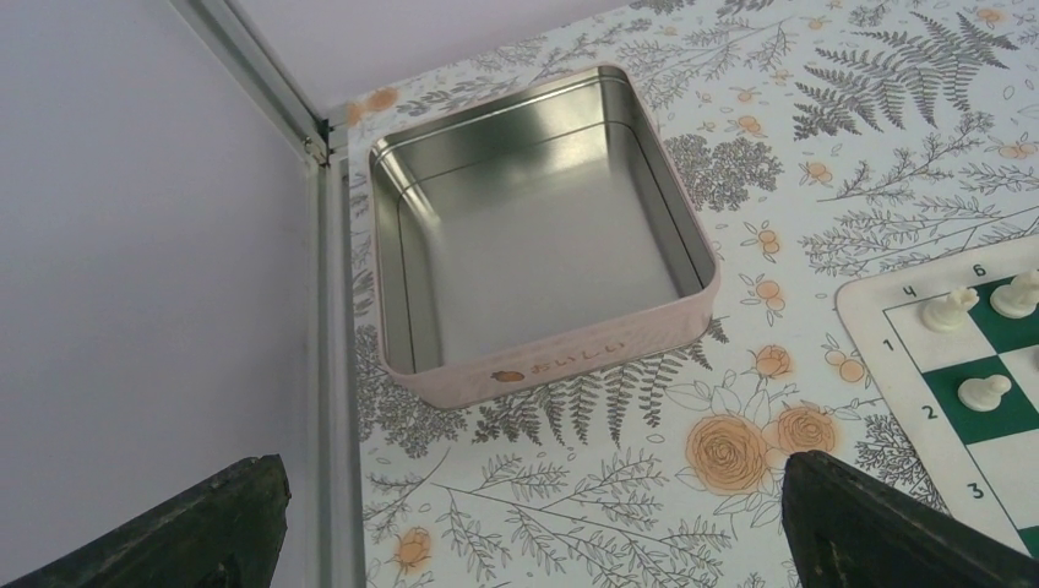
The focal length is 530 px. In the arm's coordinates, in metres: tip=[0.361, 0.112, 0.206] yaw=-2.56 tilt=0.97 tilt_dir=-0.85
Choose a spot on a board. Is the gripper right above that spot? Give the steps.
Board: pixel (975, 447)
Going straight down, the gripper lands at: (617, 555)
Offset right in the image: about 0.171 m
Offset up in the image: about 0.042 m
Image right, in the arm's axes = (cos(yaw), sin(yaw)) = (cos(-2.56), sin(-2.56)) = (-0.836, -0.549)
Image up, in the arm's axes = (-sin(yaw), cos(yaw)) = (0.549, -0.836)
Move = offset right * image right + offset up * image up = 0.171 * (-0.836, -0.549) + 0.042 * (0.549, -0.836) = (-0.120, -0.129) m
New position = tip + move = (0.361, 0.112) + (-0.120, -0.129) = (0.241, -0.017) m
Length of the move = sqrt((-0.120)^2 + (-0.129)^2) = 0.176 m
Lined up (within 0.02 m)? 0.176 >= 0.02, so no
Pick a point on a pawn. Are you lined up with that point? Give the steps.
Pawn: pixel (979, 392)
Going straight down, the gripper lands at: (617, 555)
Offset right in the image: about 0.177 m
Offset up in the image: about 0.065 m
Image right, in the arm's axes = (cos(yaw), sin(yaw)) = (cos(-2.56), sin(-2.56)) = (-0.836, -0.549)
Image up, in the arm's axes = (-sin(yaw), cos(yaw)) = (0.549, -0.836)
Move = offset right * image right + offset up * image up = 0.177 * (-0.836, -0.549) + 0.065 * (0.549, -0.836) = (-0.112, -0.152) m
New position = tip + move = (0.361, 0.112) + (-0.112, -0.152) = (0.249, -0.040) m
Length of the move = sqrt((-0.112)^2 + (-0.152)^2) = 0.189 m
Lined up (within 0.02 m)? 0.189 >= 0.02, so no
